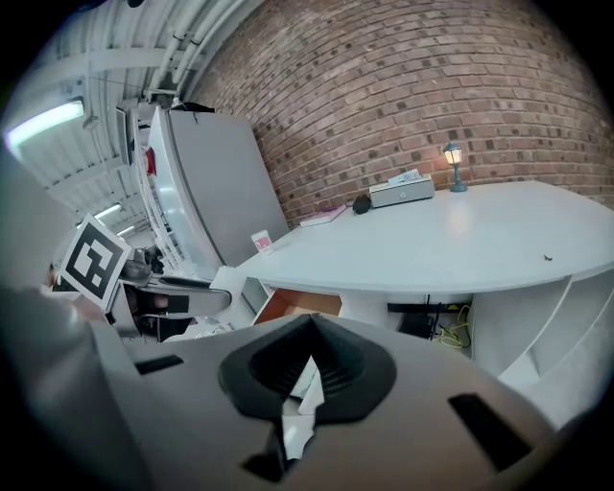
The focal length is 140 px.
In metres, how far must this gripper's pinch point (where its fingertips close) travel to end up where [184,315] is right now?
0.125

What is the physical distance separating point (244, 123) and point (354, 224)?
90.5cm

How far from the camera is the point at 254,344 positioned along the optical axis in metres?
0.064

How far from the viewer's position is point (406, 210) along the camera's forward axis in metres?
0.405

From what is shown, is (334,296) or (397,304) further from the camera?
(397,304)

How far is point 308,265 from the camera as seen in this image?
1.016 ft

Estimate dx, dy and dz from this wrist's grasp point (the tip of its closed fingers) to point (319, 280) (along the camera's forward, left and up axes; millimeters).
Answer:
(137, -24, -9)

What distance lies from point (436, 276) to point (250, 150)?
989mm

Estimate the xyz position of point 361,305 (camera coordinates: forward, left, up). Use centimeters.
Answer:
(40.1, -15.3, -18.3)

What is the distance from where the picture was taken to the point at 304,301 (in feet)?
1.541

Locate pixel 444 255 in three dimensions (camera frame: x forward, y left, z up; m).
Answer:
(0.173, -0.204, -0.017)

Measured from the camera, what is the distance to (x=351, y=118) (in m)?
0.548

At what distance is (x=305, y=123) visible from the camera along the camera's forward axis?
2.148 feet

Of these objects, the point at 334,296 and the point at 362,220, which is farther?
the point at 362,220

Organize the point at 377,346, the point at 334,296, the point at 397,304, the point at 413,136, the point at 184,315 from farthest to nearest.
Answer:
the point at 397,304 → the point at 413,136 → the point at 334,296 → the point at 184,315 → the point at 377,346

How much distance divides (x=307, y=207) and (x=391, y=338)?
0.881 metres

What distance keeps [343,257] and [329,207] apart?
55.6 cm

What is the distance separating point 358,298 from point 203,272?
743 millimetres

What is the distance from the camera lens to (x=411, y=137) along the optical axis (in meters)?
0.470

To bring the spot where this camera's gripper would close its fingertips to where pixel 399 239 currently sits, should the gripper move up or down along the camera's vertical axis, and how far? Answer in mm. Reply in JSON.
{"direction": "up", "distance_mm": 63}

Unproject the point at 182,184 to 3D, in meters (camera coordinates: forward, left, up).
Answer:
(0.444, 0.503, 0.236)

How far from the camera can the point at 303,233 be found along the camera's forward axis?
573mm

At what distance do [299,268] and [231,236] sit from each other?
47.4 centimetres

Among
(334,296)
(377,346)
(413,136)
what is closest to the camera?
(377,346)

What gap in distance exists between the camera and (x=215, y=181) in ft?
1.861

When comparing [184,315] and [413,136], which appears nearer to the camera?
[184,315]

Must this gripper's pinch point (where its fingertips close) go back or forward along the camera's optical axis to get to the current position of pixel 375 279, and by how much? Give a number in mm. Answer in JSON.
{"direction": "forward", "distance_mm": 87}
